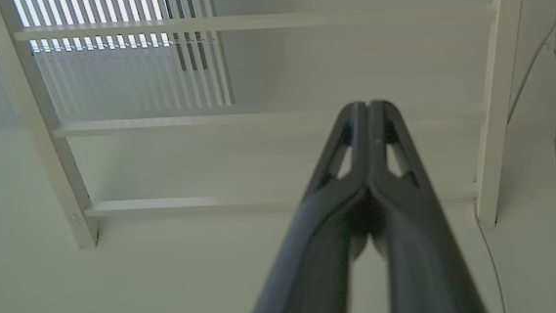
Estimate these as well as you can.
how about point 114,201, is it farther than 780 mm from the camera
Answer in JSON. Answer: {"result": true}
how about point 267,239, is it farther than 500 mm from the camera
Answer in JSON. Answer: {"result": true}
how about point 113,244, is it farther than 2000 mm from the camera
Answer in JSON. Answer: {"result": false}
